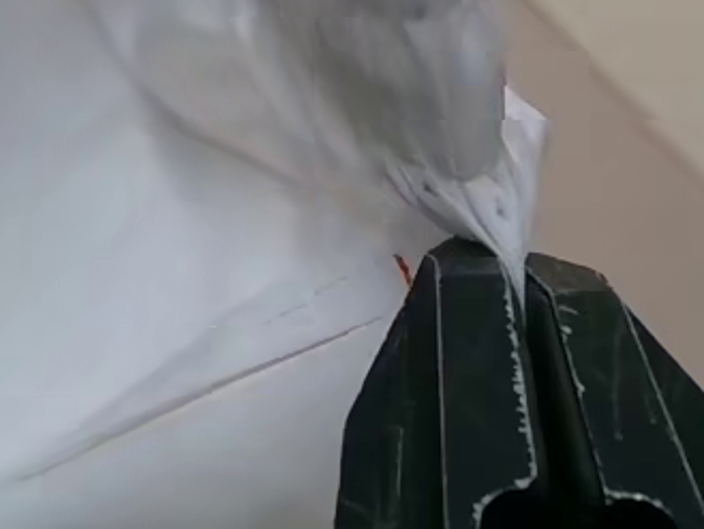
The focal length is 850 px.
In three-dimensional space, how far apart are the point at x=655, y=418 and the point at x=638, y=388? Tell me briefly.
About 0.3 centimeters.

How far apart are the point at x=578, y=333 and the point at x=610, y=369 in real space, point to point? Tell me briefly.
The distance is about 0.4 centimeters.

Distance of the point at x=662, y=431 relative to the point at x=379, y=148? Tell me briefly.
I'd say 4.3 centimeters.

